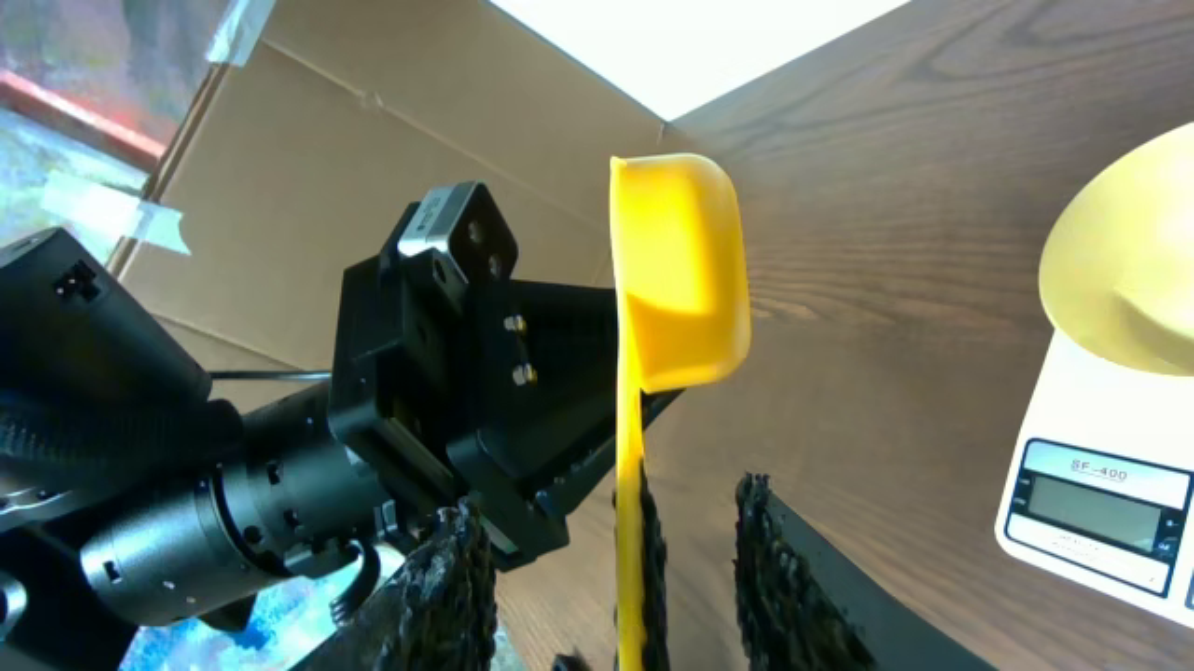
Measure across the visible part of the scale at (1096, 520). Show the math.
True span ≈ 18.8 cm
Edges: (1094, 181), (1094, 588)
Span in the image = 588 - 181 = 407 px
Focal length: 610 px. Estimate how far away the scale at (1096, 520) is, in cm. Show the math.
Depth = focal length · true span / span in the image = 610 · 18.8 / 407 = 28.2 cm
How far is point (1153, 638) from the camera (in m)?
0.26
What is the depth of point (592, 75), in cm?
96.2
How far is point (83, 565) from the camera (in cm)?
17.3
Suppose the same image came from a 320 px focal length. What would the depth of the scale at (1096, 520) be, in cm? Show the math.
Depth = focal length · true span / span in the image = 320 · 18.8 / 407 = 14.8 cm
